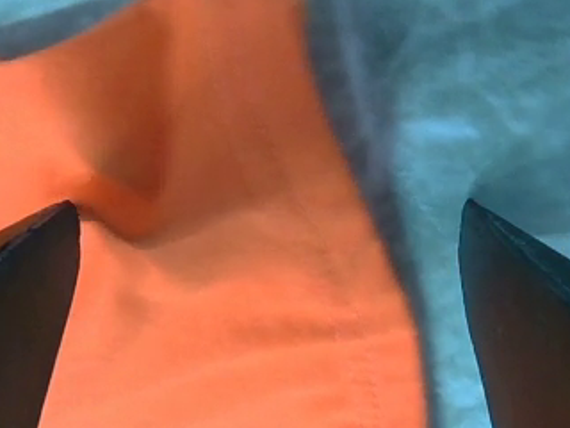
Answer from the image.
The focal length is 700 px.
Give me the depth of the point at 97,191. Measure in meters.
0.16 m

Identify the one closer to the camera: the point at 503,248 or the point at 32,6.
the point at 503,248

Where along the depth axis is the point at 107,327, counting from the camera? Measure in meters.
0.19 m

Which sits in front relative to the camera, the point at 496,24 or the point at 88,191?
the point at 496,24

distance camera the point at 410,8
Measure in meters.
0.13 m

